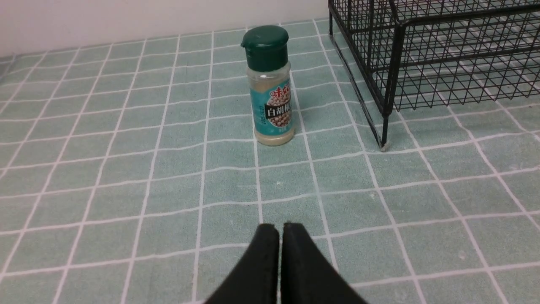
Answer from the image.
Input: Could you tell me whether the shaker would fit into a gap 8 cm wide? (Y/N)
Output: Y
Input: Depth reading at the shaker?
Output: 31.6 cm
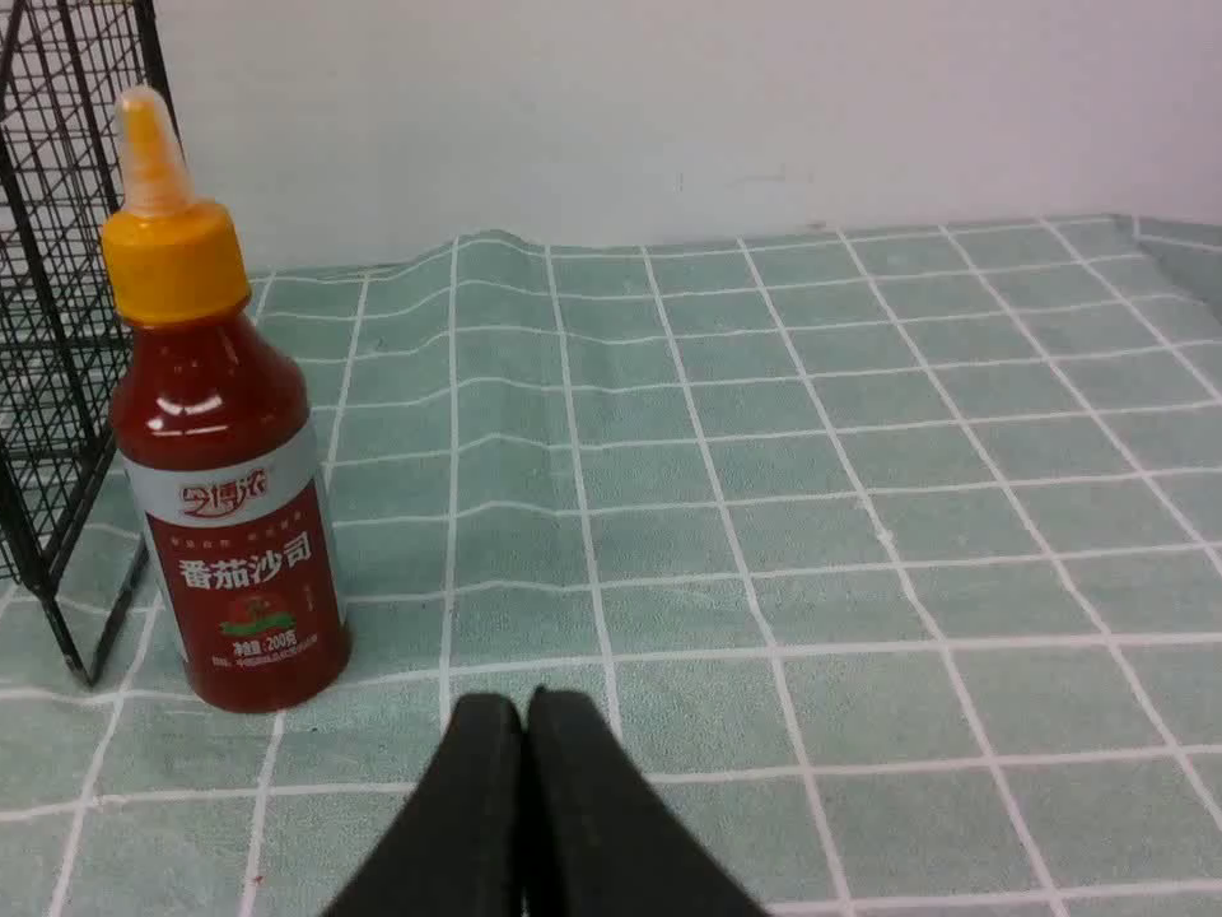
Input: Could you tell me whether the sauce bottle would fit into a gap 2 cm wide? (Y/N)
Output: N
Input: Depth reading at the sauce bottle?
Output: 28.7 cm
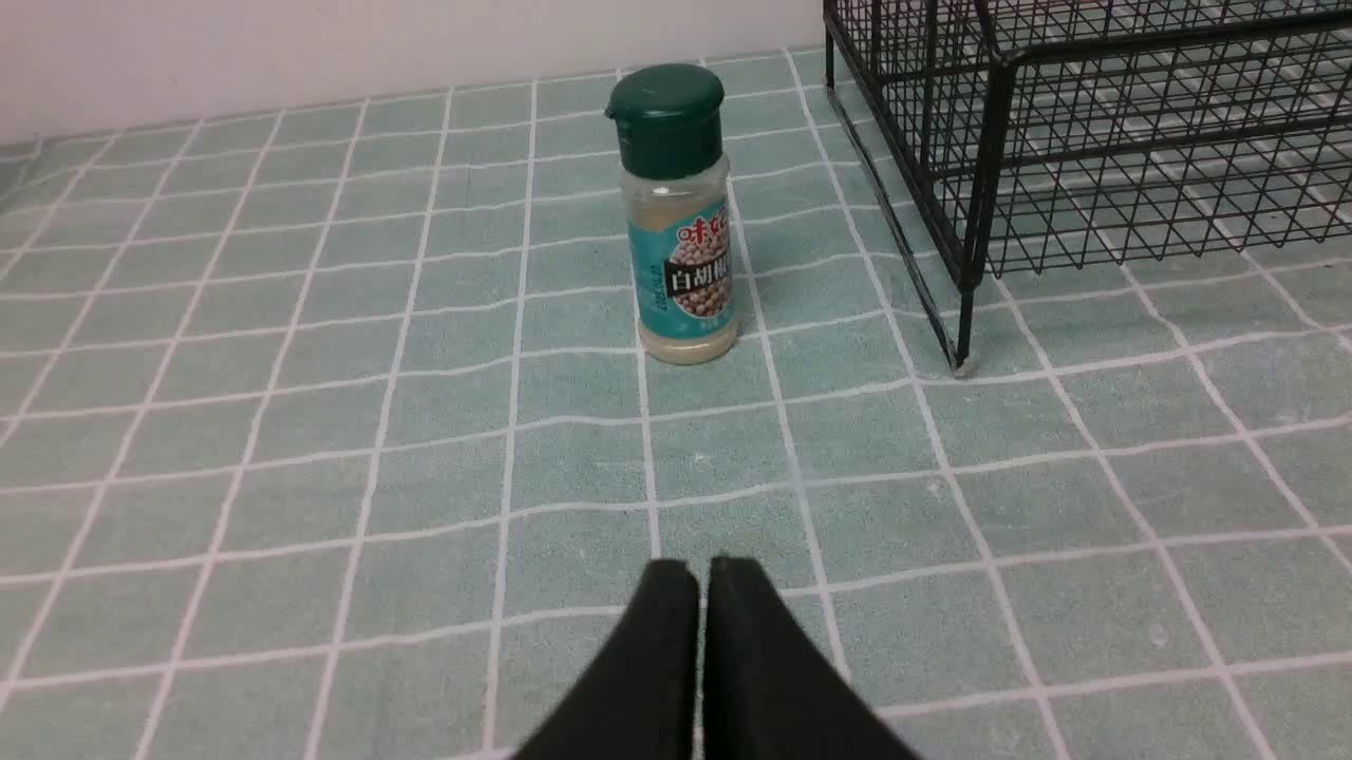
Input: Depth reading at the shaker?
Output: 31.8 cm
